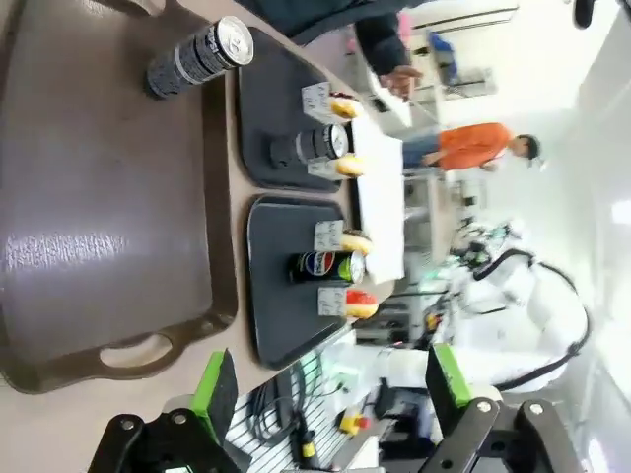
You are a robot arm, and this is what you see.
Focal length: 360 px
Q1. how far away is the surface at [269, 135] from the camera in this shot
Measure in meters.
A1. That's 0.549 meters.

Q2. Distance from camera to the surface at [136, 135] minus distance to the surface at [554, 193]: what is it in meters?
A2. That's about -3.821 meters.

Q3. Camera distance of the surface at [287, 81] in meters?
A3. About 0.607 meters.

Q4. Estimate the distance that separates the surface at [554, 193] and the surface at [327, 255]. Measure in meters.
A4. Best guess: 4.930 meters.

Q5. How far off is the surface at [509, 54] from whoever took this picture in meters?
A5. 4.110 meters.

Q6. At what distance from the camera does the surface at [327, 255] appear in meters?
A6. 0.537 meters or so.

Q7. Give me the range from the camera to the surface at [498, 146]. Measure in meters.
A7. Roughly 2.795 meters from the viewpoint.

